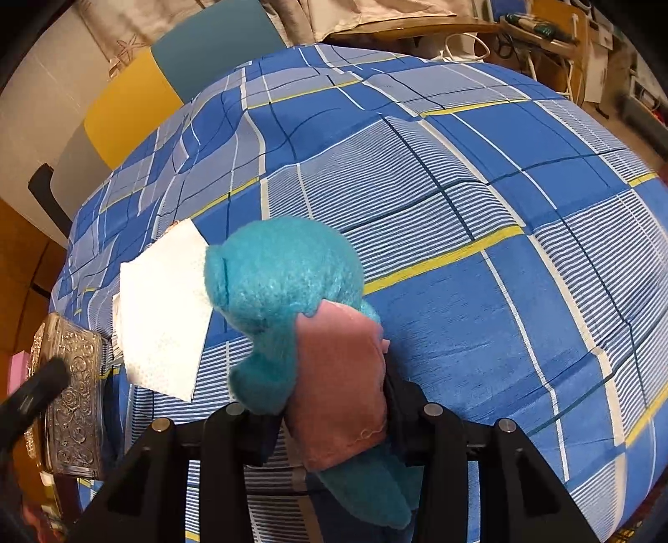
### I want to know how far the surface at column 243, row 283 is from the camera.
0.088 metres

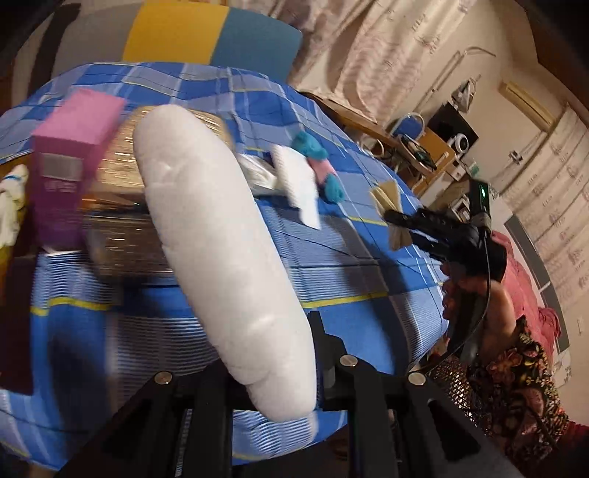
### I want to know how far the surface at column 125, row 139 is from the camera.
0.121 metres

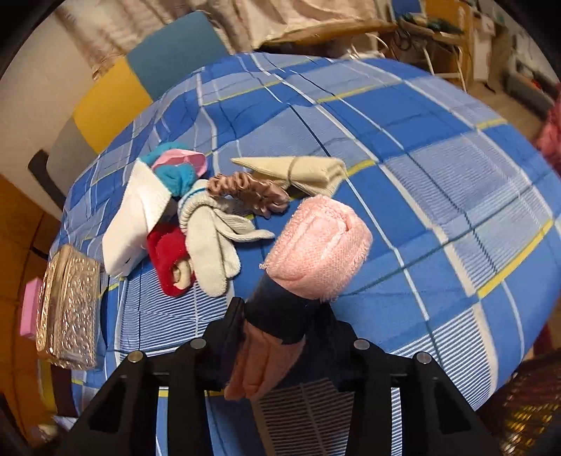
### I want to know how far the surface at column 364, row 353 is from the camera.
0.068 metres

